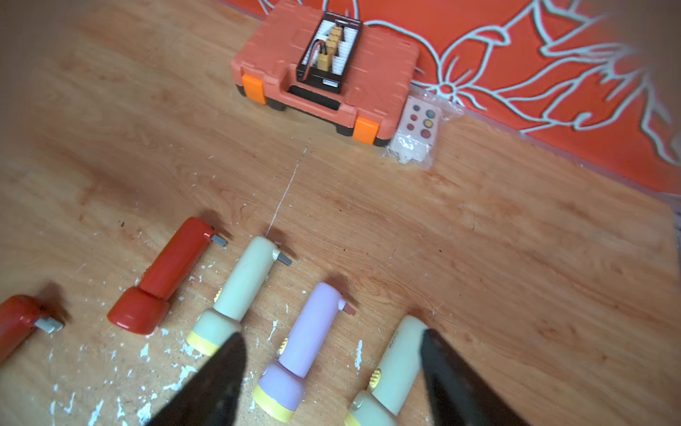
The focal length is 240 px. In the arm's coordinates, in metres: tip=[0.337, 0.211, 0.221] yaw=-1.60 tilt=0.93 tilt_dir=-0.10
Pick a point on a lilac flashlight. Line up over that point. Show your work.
Lilac flashlight: pixel (306, 342)
Spot straight below the gripper: (318, 338)
Gap right in the picture ≈ -0.013 m
Gap up in the picture ≈ -0.003 m
Picture right, in the arm's axes = (cos(yaw), sin(yaw)) = (cos(-1.60), sin(-1.60)) = (-0.029, -1.000)
Picture up, in the arm's axes = (-sin(yaw), cos(yaw)) = (1.000, -0.029)
Move = gap right * picture right + gap up * picture up = -0.013 * (-0.029, -1.000) + (-0.003) * (1.000, -0.029) = (-0.003, 0.013) m
Goal = tip + move = (0.337, 0.211) + (-0.003, 0.013) = (0.334, 0.224) m
Length of the move = sqrt((-0.003)^2 + 0.013^2) = 0.013 m
Already lined up (within 0.02 m)? 0.013 < 0.02, so yes
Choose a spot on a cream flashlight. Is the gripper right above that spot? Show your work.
Cream flashlight: pixel (398, 361)
Spot straight below the gripper: (318, 338)
Gap right in the picture ≈ 0.084 m
Gap up in the picture ≈ -0.020 m
Picture right, in the arm's axes = (cos(yaw), sin(yaw)) = (cos(-1.60), sin(-1.60)) = (-0.029, -1.000)
Picture up, in the arm's axes = (-sin(yaw), cos(yaw)) = (1.000, -0.029)
Move = gap right * picture right + gap up * picture up = 0.084 * (-0.029, -1.000) + (-0.020) * (1.000, -0.029) = (-0.022, -0.083) m
Goal = tip + move = (0.337, 0.211) + (-0.022, -0.083) = (0.315, 0.128) m
Length of the move = sqrt((-0.022)^2 + (-0.083)^2) = 0.086 m
Lined up (within 0.02 m)? 0.086 >= 0.02, so no
